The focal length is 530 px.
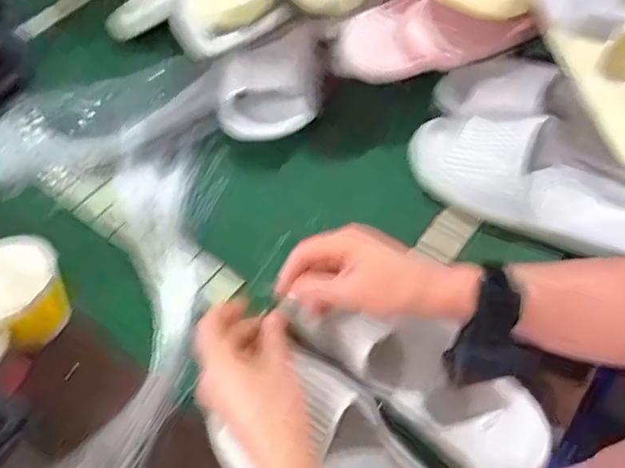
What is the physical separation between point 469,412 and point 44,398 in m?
0.383

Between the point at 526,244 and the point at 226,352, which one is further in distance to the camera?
the point at 526,244

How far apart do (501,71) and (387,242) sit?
30.7cm

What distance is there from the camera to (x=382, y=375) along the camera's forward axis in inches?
17.15

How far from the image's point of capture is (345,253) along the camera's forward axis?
41.4 cm

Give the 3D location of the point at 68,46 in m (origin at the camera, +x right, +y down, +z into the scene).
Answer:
(-0.364, -0.280, 0.797)

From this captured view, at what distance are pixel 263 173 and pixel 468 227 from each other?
258 millimetres

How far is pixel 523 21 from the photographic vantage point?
1.860 ft

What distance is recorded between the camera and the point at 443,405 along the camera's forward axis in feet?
1.395

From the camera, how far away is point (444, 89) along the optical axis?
608 millimetres

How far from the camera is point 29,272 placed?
46.4cm

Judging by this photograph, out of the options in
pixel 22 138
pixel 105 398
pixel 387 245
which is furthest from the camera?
pixel 22 138

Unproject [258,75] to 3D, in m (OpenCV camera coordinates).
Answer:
(-0.062, -0.185, 0.617)

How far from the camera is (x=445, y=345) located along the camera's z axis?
42.4 centimetres

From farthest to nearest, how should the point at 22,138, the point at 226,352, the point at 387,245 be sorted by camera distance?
the point at 22,138 > the point at 387,245 > the point at 226,352

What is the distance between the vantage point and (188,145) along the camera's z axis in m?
0.592

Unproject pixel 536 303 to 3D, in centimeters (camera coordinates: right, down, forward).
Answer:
(17.3, 5.4, 40.5)

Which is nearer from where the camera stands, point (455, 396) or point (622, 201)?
point (455, 396)

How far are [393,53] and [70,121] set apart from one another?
1.233ft

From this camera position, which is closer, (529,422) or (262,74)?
(529,422)

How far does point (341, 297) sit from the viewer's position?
417 mm

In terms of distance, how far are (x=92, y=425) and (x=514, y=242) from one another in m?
0.450

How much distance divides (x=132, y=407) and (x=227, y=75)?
1.249 feet
